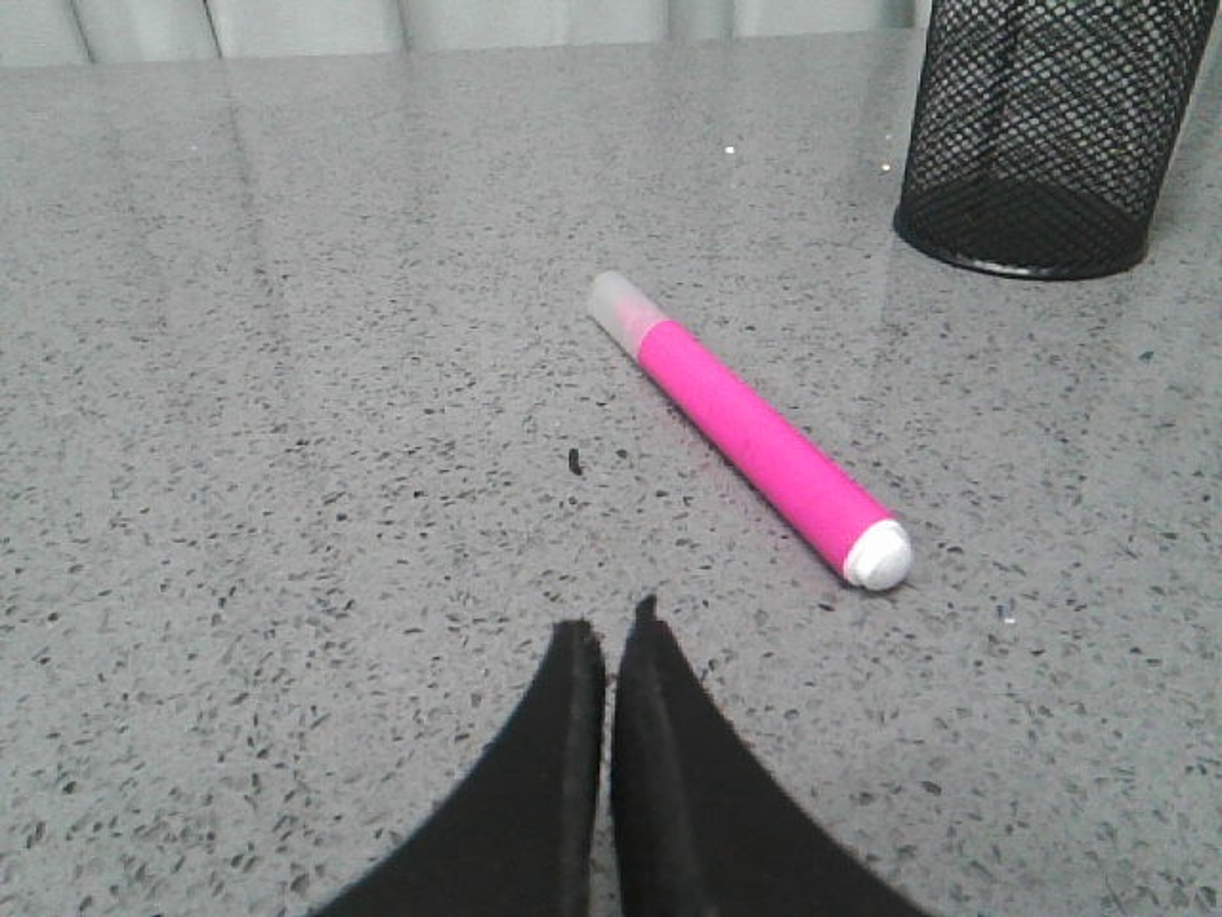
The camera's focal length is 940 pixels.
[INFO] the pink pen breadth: 15 mm
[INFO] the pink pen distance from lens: 192 mm
